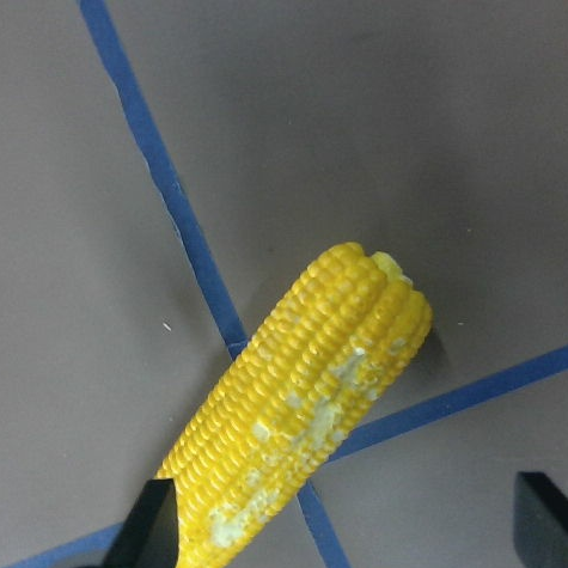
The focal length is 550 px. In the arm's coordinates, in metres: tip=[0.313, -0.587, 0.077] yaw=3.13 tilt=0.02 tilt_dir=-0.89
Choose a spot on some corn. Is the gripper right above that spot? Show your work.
Corn: at (349, 323)
Spot straight below the gripper: (335, 439)
Error right in the picture ≈ 0.006 m
Error up in the picture ≈ 0.042 m
Picture right, in the arm's axes = (cos(yaw), sin(yaw)) = (cos(3.13), sin(3.13)) = (-1.000, 0.012)
Picture up, in the arm's axes = (-sin(yaw), cos(yaw)) = (-0.012, -1.000)
Move = error right × picture right + error up × picture up = 0.006 × (-1.000, 0.012) + 0.042 × (-0.012, -1.000) = (-0.007, -0.042) m
Goal = tip + move = (0.313, -0.587) + (-0.007, -0.042) = (0.306, -0.629) m
Distance to move = √((-0.007)² + (-0.042)²) = 0.043 m
Lined up (within 0.02 m)? 0.043 ≥ 0.02, so no
